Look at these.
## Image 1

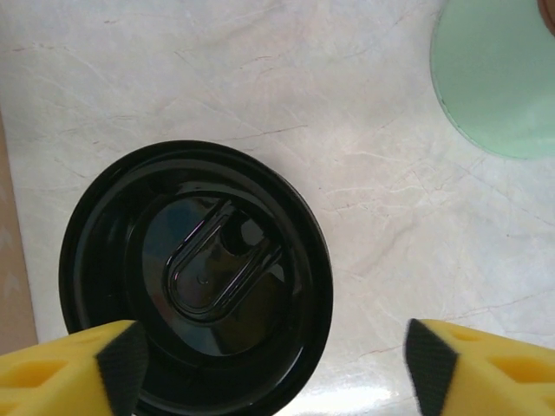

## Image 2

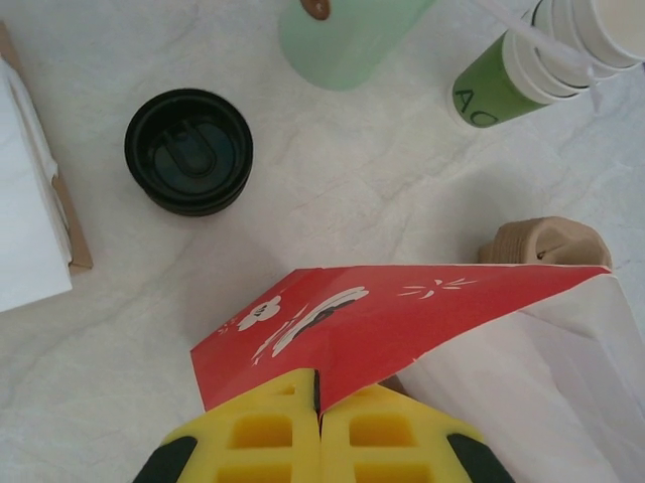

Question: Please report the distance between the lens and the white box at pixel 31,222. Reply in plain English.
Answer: 0.242 meters, roughly.

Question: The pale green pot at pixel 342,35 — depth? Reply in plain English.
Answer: Maybe 0.308 meters.

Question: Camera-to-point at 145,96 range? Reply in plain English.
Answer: 0.333 meters.

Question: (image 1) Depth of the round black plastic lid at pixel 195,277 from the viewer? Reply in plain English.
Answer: The round black plastic lid at pixel 195,277 sits about 0.139 meters away.

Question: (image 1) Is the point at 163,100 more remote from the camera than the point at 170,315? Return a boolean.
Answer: True

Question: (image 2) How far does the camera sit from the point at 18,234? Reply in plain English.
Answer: 0.240 meters from the camera.

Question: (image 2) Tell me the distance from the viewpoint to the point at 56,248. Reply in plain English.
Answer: Looks like 0.245 meters.

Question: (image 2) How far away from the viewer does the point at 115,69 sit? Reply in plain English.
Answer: 0.327 meters, roughly.

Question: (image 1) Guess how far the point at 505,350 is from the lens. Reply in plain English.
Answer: Looks like 0.072 meters.

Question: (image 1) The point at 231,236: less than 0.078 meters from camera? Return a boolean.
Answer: False

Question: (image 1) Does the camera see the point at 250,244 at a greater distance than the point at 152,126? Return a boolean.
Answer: False

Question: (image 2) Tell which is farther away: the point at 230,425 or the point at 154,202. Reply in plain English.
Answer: The point at 154,202, I'd say.

